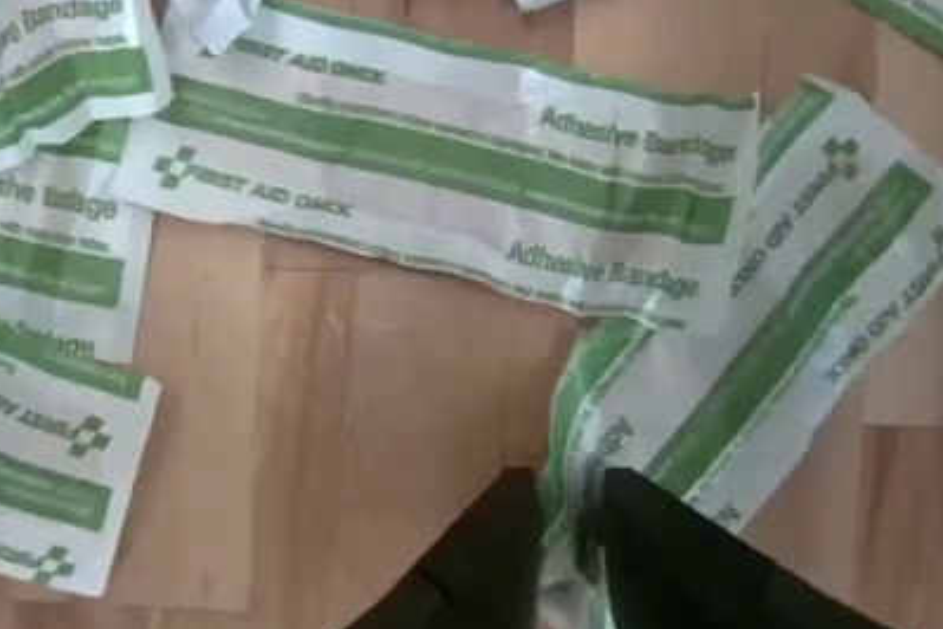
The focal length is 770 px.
The estimated width of the green-striped bandage packet @ x=426, y=152 is 0.032 m.
Based on the photo, the length of the green-striped bandage packet @ x=426, y=152 is estimated at 0.083 m.
